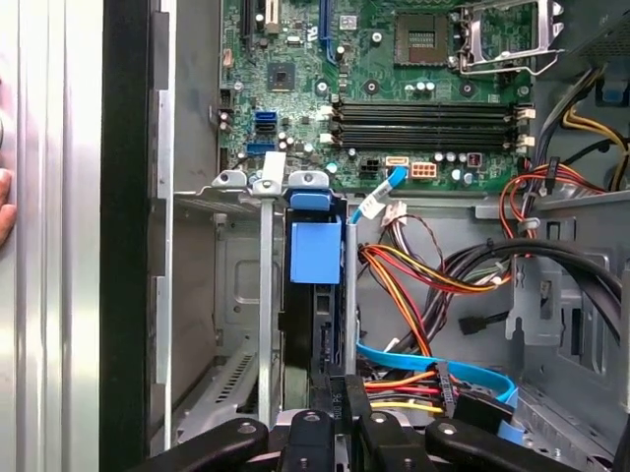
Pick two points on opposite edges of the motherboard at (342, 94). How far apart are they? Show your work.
Actual span ≈ 24.3 cm
Edges: (221, 94), (530, 96)
Apparent span = √((530 − 221)² + (96 − 94)²) = 309 px
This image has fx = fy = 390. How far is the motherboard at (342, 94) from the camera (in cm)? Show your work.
Distance from the camera = focal length × actual span ÷ apparent span = 390 × 24.3 ÷ 309 = 30.7 cm
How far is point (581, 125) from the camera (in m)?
0.265
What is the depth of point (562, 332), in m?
0.310
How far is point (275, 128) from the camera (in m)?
0.303
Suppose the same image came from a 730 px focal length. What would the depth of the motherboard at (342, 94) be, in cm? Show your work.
Distance from the camera = focal length × actual span ÷ apparent span = 730 × 24.3 ÷ 309 = 57.4 cm
